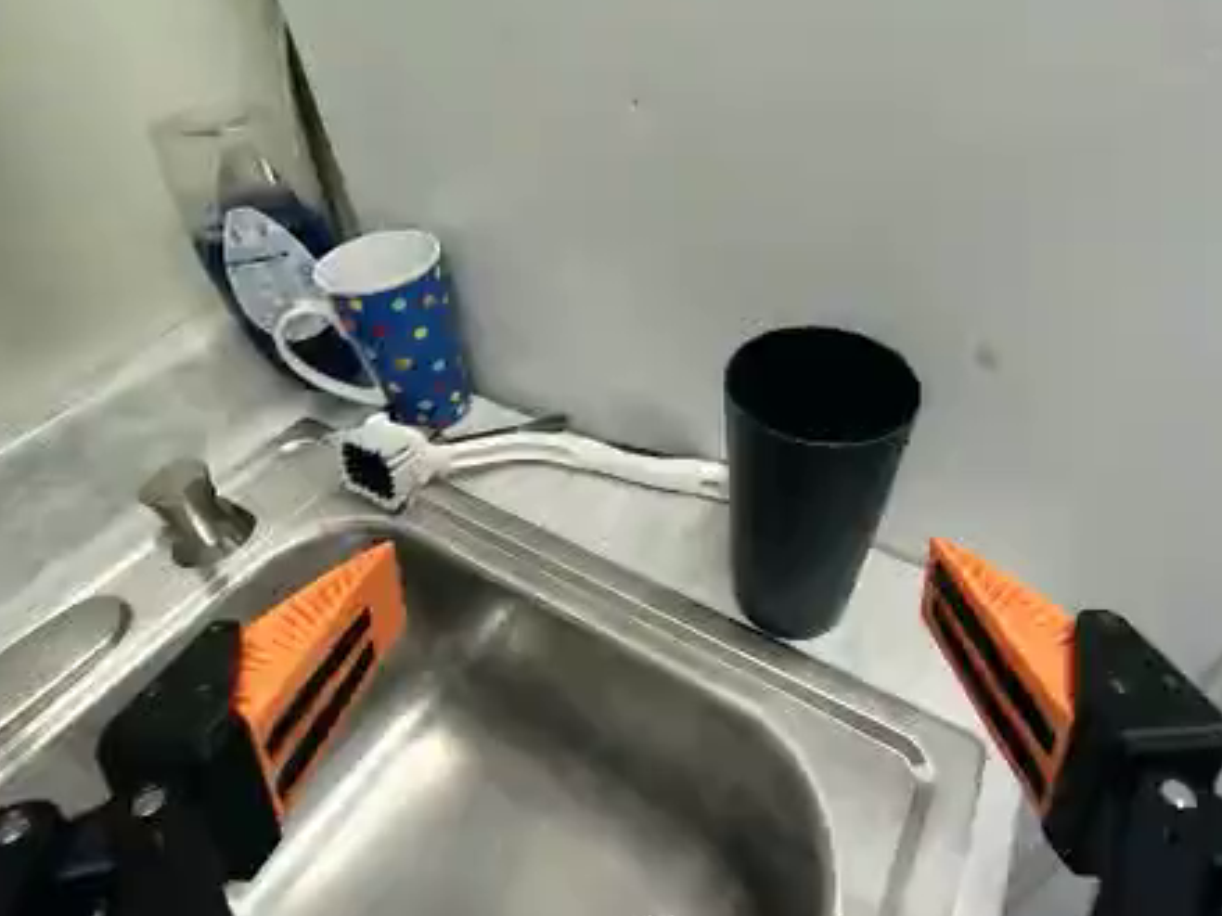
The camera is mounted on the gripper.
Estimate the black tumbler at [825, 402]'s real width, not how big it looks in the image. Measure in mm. Roughly 76mm.
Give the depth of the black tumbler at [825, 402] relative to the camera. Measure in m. 0.356m from the camera.
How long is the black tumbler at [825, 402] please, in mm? around 174mm
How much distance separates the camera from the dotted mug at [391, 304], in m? Estimated at 0.455m.
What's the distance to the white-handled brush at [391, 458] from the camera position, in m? Close to 0.457m.
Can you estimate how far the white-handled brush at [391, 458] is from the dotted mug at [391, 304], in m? Estimated: 0.105m.
